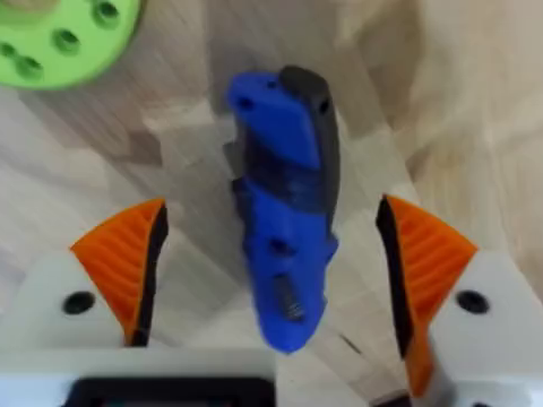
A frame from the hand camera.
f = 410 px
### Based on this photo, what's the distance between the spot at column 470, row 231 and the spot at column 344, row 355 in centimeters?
16.7 centimetres

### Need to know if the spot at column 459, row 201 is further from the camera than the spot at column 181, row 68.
yes

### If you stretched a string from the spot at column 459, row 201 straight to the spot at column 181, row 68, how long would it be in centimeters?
19.8 centimetres

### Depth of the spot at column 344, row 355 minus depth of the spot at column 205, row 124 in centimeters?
17.5 centimetres

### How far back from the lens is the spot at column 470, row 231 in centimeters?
29.9 centimetres

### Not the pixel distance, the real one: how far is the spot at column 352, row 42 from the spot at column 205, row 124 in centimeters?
8.2 centimetres

